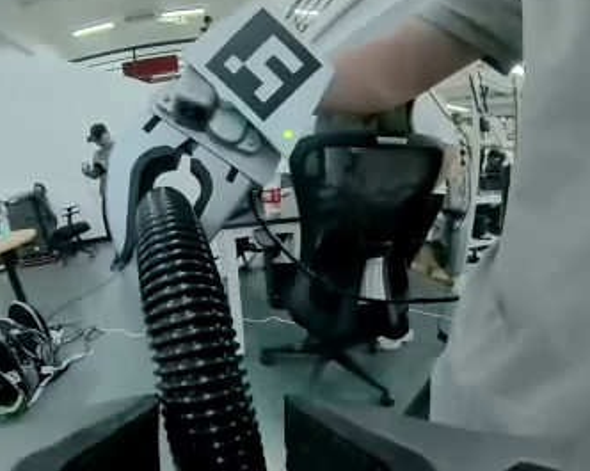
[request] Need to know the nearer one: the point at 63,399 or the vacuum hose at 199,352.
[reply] the vacuum hose at 199,352
